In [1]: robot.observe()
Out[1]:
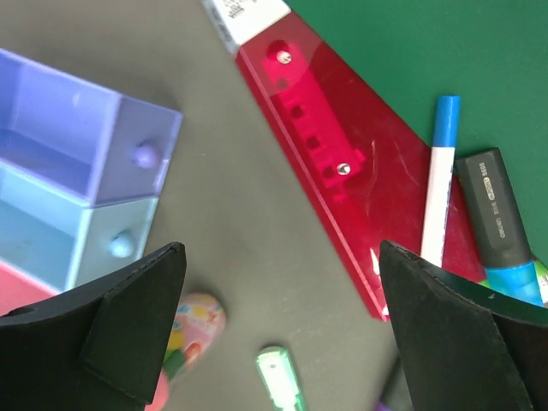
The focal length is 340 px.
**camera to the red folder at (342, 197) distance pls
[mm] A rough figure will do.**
Approx. 235mm.

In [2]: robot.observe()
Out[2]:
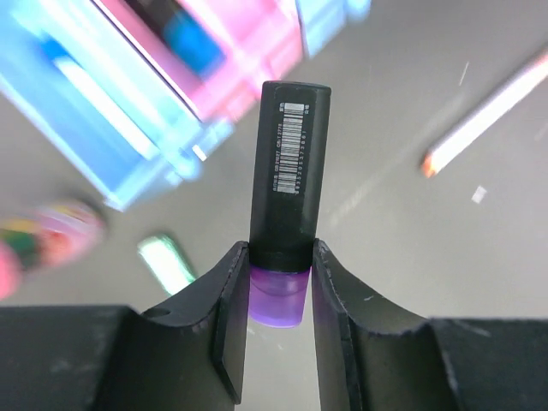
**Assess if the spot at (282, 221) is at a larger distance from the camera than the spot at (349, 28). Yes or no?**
No.

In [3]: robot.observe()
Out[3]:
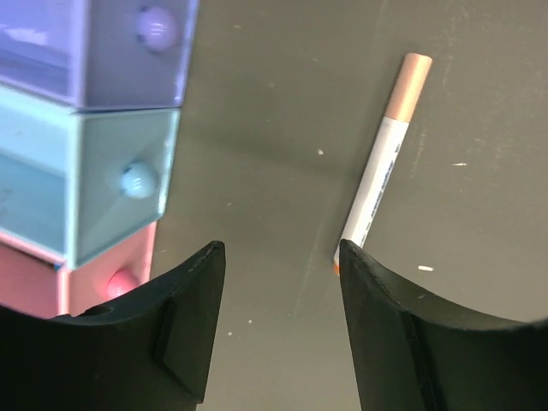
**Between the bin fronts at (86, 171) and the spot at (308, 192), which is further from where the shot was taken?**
The spot at (308, 192).

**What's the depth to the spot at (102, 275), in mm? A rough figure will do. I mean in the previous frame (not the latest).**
Approx. 292mm.

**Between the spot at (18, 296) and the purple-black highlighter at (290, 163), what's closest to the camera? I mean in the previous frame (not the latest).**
The purple-black highlighter at (290, 163).

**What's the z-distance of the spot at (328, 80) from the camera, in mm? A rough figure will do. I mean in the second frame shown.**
Approx. 249mm.

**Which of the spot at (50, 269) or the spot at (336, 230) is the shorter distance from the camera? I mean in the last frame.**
The spot at (336, 230).

